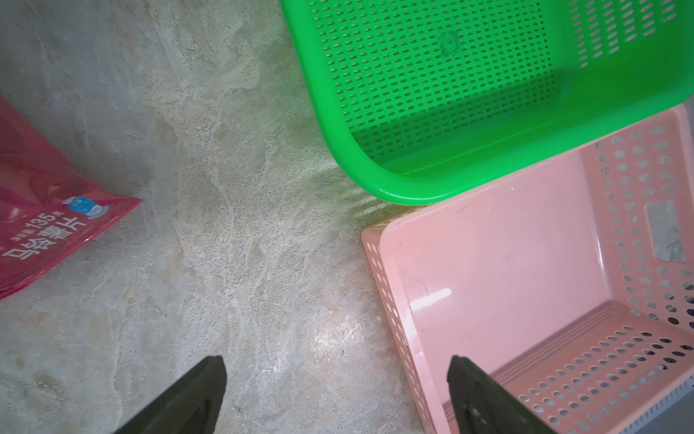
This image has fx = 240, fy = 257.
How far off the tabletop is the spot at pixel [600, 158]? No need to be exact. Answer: 22mm
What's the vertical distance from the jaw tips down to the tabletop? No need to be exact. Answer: 144mm
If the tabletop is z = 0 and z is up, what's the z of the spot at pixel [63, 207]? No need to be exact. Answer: 56mm
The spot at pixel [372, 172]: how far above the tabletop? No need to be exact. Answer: 94mm
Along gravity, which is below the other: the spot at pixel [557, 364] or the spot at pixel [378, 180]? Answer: The spot at pixel [557, 364]
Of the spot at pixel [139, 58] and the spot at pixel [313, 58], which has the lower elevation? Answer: The spot at pixel [139, 58]
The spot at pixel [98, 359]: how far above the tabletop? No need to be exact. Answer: 0mm
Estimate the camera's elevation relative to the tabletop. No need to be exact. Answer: 236mm
